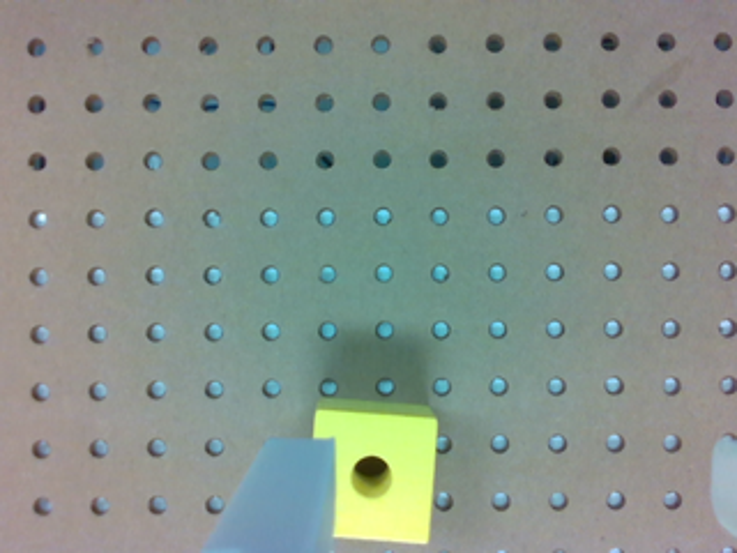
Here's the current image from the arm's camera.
Operator: what is distance of pixel (489, 351) to the camera
Reply in plain English.
Robot: 31.0 centimeters, roughly.
Operator: Report the depth value at pixel (703, 137). Reply in plain English.
Robot: About 31.1 centimeters from the camera.
Operator: Pixel (556, 33) is how far from the camera? Reply in plain English.
Robot: The depth is 31.0 centimeters.
Operator: Along the viewing direction, how far away is pixel (213, 418)? Reply in plain English.
Robot: Its depth is about 31.0 centimeters.
